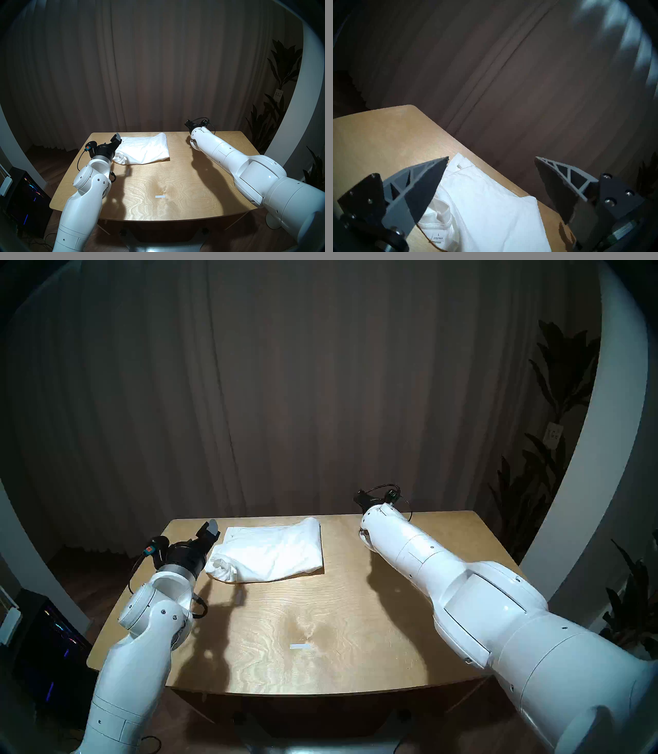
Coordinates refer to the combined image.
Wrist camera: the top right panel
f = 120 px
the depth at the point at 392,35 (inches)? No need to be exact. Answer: 35 in
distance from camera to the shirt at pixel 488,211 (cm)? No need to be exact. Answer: 28 cm
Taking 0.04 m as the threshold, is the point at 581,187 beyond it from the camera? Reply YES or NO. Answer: YES
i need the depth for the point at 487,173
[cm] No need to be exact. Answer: 41 cm
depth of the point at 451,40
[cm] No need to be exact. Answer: 85 cm
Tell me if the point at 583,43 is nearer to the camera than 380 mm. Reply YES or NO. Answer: NO
